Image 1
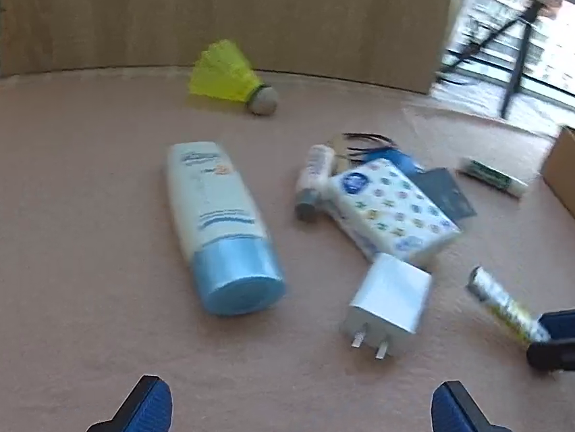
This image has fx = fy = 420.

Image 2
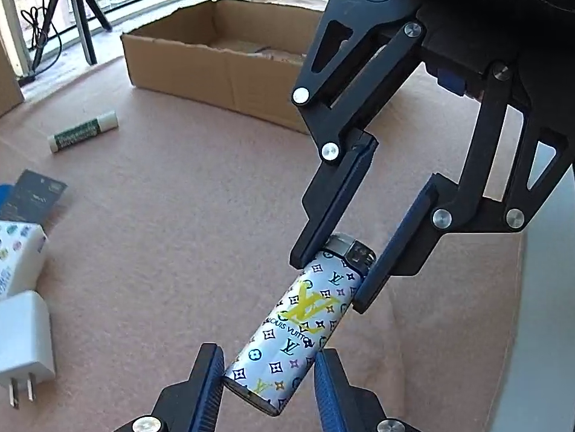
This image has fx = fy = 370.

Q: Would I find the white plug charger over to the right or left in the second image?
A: Left.
